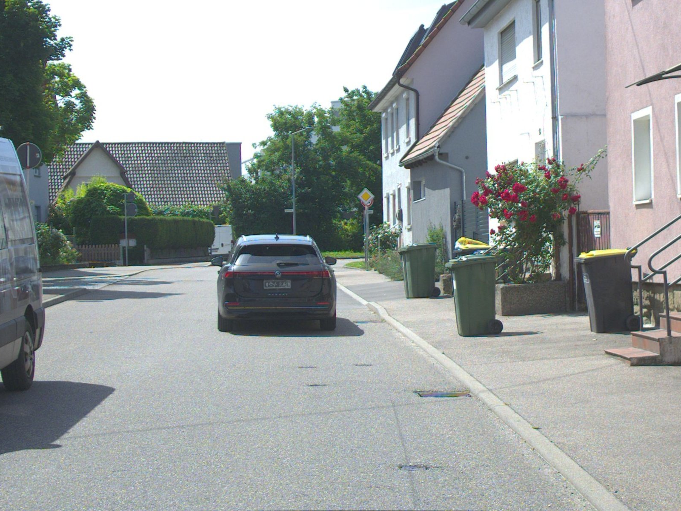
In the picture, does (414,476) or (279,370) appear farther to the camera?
(279,370)

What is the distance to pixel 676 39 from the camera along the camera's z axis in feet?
57.6

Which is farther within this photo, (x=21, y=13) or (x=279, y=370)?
(x=21, y=13)

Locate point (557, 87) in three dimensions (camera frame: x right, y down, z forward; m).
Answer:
(3.63, -2.79, 24.36)

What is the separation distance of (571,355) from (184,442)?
682 centimetres

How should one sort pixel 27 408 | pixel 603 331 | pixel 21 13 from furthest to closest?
1. pixel 21 13
2. pixel 603 331
3. pixel 27 408

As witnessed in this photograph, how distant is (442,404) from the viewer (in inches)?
509

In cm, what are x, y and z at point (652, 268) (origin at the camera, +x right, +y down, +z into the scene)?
(403, 17, 1883)

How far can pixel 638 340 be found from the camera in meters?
17.3

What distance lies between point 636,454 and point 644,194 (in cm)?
991

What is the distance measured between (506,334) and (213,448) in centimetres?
956

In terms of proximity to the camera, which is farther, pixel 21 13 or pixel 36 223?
pixel 21 13

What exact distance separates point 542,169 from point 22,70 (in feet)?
58.9

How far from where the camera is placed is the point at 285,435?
1092 cm

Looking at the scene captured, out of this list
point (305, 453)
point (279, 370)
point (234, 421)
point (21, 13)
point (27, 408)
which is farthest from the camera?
point (21, 13)

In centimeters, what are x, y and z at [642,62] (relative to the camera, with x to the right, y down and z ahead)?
(396, -251, 1907)

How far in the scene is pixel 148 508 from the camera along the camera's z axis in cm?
810

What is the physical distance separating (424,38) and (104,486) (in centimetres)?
4311

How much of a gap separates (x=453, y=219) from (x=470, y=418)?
2535cm

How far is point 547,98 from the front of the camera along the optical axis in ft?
82.8

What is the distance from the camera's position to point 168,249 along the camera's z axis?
6981cm

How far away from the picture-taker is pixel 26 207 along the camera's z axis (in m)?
13.9

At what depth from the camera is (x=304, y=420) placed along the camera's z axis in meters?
11.8
